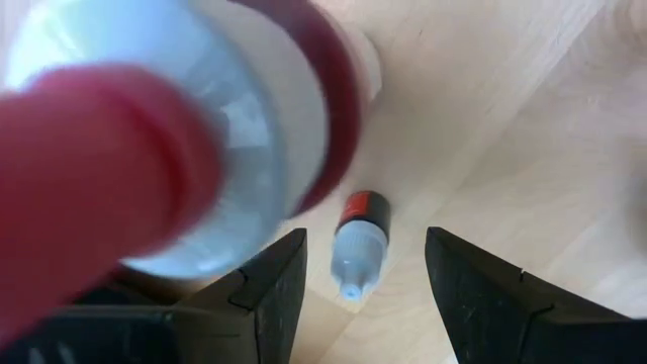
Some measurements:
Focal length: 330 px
end effector tip to the tiny food coloring bottle at [363, 228] distance (mm) = 8
